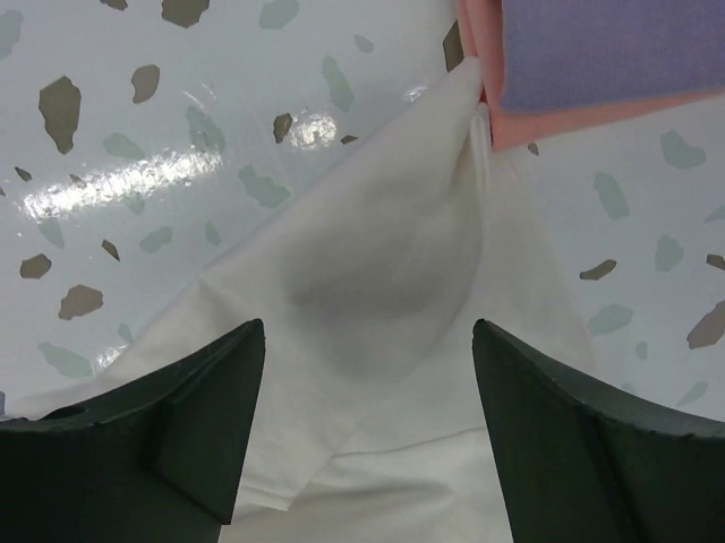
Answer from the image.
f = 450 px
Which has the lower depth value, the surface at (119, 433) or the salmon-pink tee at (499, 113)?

Going with the surface at (119, 433).

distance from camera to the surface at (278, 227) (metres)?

I'd estimate 0.166 metres.

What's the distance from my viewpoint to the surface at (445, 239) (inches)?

Roughly 6.6 inches from the viewpoint.

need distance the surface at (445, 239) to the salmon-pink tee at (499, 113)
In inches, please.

Around 2.0 inches.

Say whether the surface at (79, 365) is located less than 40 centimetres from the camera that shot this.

yes

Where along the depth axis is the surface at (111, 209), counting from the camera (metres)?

Maybe 0.164 metres.

